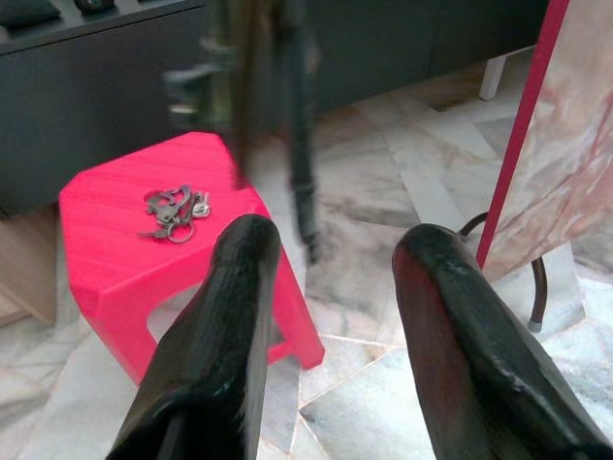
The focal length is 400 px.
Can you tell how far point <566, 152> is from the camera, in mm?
Point <566, 152> sits about 510 mm away.

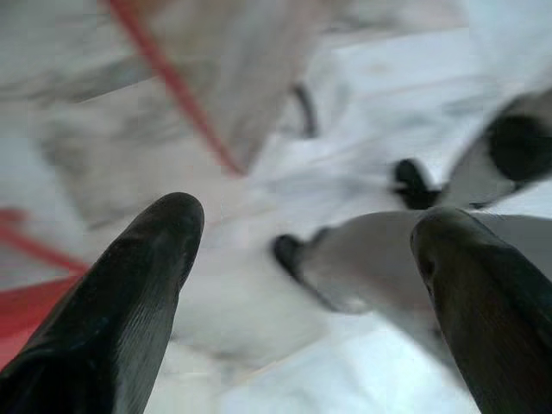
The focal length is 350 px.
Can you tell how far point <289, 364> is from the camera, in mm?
Point <289, 364> sits about 706 mm away.

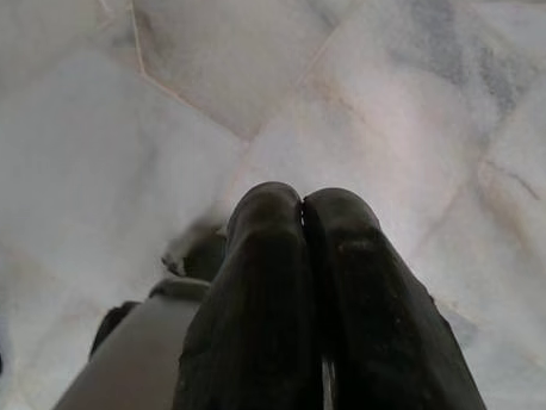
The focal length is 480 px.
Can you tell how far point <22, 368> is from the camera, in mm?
Point <22, 368> sits about 657 mm away.

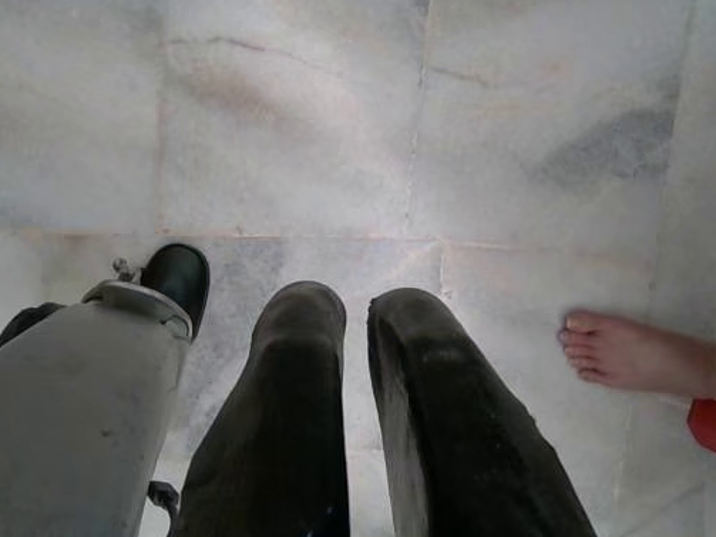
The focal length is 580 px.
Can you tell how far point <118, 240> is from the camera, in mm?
Point <118, 240> sits about 622 mm away.

